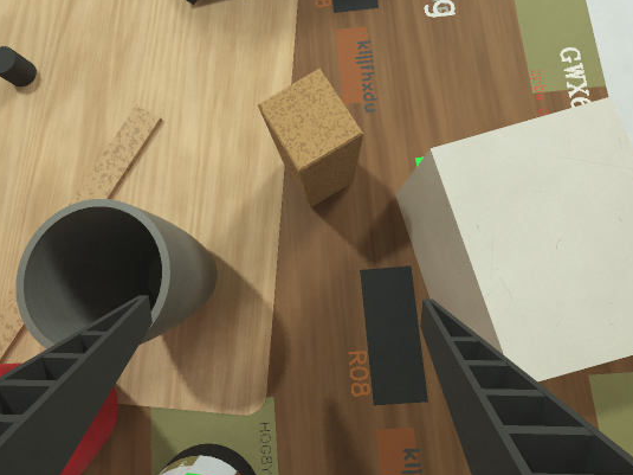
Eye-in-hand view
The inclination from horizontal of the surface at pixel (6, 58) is 0°.
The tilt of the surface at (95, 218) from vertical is 2°.
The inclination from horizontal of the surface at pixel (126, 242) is 84°.
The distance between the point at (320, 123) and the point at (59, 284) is 5.1 inches.
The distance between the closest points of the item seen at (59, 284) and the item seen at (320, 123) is 2.2 inches.
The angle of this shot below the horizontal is 84°.
